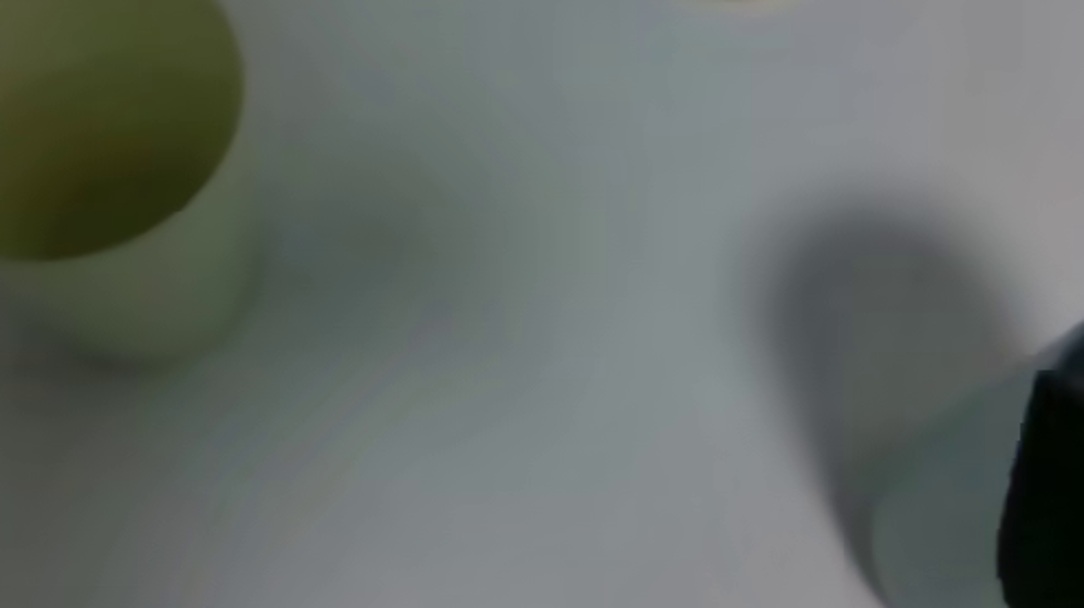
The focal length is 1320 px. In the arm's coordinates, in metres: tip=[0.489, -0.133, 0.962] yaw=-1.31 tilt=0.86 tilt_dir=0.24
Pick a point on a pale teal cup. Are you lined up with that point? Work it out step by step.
Pale teal cup: pixel (972, 551)
Where the gripper would land, going straight down: below the image
Gap right in the image ~ 0.106 m
Gap up in the image ~ 0.026 m
Image right, in the arm's axes = (cos(yaw), sin(yaw)) = (cos(-1.31), sin(-1.31)) = (0.258, -0.966)
Image up, in the arm's axes = (-sin(yaw), cos(yaw)) = (0.966, 0.258)
Move = gap right * image right + gap up * image up = 0.106 * (0.258, -0.966) + 0.026 * (0.966, 0.258) = (0.052, -0.096) m
New position = tip + move = (0.489, -0.133) + (0.052, -0.096) = (0.541, -0.229) m
Length of the move = sqrt(0.052**2 + (-0.096)**2) = 0.109 m
Lined up (within 0.02 m)? 0.109 >= 0.02, so no
